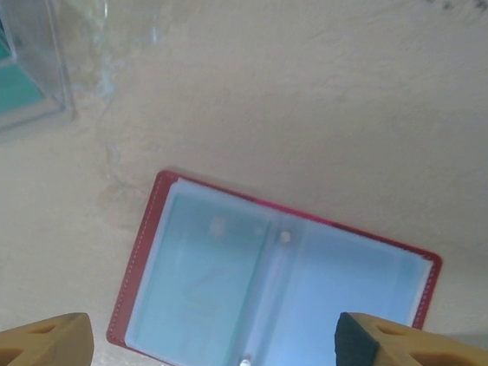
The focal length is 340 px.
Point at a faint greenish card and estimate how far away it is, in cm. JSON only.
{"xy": [198, 286], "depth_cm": 18.7}
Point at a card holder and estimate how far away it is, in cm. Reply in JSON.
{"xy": [276, 303], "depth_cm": 18.2}
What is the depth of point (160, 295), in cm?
19.0
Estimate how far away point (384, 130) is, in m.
0.19
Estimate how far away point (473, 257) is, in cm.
17.6
